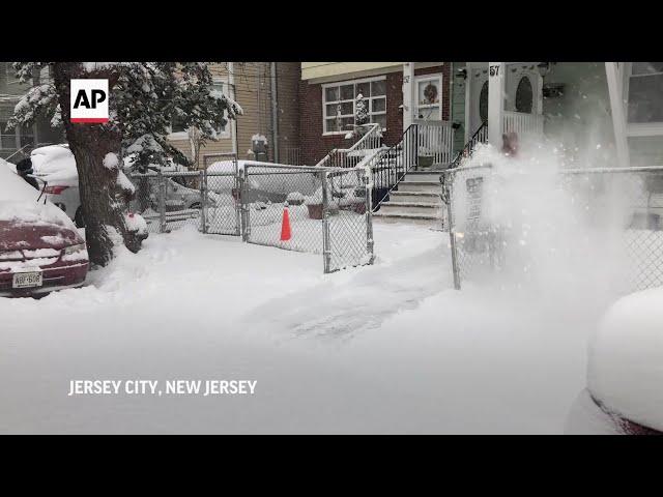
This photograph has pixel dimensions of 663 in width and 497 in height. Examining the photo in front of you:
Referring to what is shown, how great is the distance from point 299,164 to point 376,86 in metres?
4.59

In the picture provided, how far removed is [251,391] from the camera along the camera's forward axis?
14.3 feet

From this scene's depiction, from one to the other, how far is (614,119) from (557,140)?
264 cm

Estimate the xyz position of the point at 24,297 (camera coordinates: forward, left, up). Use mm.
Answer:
(6621, 3647, -584)

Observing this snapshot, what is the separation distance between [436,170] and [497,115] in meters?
1.83

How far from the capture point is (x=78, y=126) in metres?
8.47

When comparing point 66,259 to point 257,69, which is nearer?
point 66,259

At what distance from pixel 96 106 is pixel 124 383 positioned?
20.5ft

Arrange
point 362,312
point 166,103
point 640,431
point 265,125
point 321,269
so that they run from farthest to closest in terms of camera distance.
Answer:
1. point 265,125
2. point 166,103
3. point 321,269
4. point 362,312
5. point 640,431

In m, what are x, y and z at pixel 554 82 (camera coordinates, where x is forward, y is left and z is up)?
(13.34, -5.34, 3.98)

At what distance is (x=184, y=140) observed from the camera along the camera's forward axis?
2230 centimetres

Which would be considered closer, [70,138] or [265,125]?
[70,138]

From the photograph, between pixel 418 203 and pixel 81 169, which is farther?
pixel 418 203

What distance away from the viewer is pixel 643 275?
738cm

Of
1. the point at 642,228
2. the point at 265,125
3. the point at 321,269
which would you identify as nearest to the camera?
the point at 321,269

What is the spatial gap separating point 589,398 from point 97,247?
7783mm

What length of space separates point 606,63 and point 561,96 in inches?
114

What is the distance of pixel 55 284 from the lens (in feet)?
22.3

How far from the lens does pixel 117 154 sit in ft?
30.1

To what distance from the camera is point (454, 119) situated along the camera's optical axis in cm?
1526

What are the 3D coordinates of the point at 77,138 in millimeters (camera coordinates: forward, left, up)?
(8539, 3895, 1690)

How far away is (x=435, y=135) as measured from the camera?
48.3 feet

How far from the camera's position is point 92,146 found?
8.58 m
